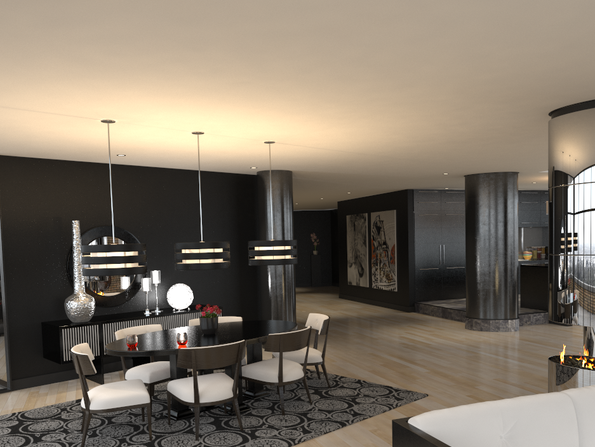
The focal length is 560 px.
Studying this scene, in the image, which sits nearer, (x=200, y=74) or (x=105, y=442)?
(x=200, y=74)

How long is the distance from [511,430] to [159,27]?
2.69 meters

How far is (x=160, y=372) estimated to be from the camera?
5.40m

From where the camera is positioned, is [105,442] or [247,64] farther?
[105,442]

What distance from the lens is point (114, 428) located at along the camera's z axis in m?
4.96

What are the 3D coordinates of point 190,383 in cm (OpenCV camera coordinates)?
(-94, 140, 485)

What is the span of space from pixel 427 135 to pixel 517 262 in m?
4.63

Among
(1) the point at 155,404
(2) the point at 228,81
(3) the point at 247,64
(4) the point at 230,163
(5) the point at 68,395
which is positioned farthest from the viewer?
(4) the point at 230,163

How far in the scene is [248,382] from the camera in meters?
5.87

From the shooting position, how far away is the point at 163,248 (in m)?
7.91

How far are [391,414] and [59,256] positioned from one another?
4443 mm

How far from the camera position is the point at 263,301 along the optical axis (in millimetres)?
8590

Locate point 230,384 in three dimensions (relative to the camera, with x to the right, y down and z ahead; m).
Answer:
(-0.59, 1.42, 4.88)

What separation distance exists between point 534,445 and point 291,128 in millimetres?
3589

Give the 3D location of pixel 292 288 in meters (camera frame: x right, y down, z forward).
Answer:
(-0.08, 1.00, 8.61)

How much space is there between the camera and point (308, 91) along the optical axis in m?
4.15

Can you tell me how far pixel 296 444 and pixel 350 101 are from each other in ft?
9.13

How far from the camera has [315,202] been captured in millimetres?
16137

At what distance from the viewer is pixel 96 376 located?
22.1 feet

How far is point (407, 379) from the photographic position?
646 centimetres

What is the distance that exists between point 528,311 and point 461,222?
10.1 feet

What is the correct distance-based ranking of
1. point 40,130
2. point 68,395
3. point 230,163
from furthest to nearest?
point 230,163 > point 68,395 > point 40,130

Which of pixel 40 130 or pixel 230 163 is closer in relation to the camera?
pixel 40 130
